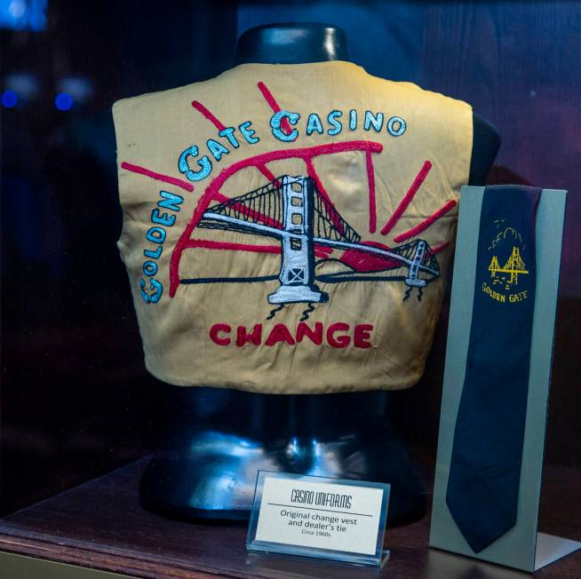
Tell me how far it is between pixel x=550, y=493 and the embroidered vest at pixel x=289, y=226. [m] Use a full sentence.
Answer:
A string stretched from pixel x=550, y=493 to the embroidered vest at pixel x=289, y=226 would measure 0.55m.
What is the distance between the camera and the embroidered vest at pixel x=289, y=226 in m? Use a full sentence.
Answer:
The embroidered vest at pixel x=289, y=226 sits 1.71m from the camera.
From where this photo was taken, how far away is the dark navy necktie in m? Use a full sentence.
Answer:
The distance between the lens and the dark navy necktie is 1.63m.
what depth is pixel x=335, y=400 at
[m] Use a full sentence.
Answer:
Along the camera's viewing axis, pixel x=335, y=400 is 1.74m out.
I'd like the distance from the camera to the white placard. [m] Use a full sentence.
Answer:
The camera is separated from the white placard by 1.61m.
